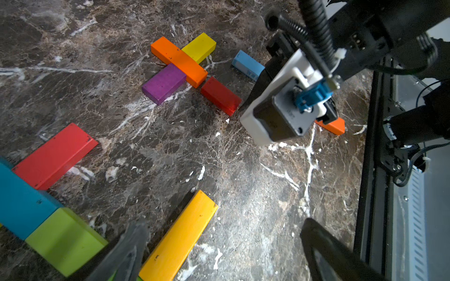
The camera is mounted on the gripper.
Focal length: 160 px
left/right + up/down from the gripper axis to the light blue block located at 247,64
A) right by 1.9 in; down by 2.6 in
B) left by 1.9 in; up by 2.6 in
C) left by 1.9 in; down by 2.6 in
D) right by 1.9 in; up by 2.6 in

D

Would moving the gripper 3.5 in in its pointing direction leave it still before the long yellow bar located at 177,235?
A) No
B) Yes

A

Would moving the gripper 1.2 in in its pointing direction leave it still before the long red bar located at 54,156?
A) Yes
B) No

A

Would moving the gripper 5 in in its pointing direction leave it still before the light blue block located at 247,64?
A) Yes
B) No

A

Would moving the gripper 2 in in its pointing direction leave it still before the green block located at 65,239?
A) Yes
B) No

B

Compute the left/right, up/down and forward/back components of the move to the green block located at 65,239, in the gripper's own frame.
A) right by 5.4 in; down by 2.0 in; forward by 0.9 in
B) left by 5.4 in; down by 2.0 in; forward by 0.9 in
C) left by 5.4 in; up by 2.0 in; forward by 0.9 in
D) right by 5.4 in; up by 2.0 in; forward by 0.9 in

B

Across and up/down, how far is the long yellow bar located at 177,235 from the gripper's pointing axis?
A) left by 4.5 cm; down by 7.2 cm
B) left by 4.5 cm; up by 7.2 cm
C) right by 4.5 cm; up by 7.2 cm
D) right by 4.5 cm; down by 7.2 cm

A

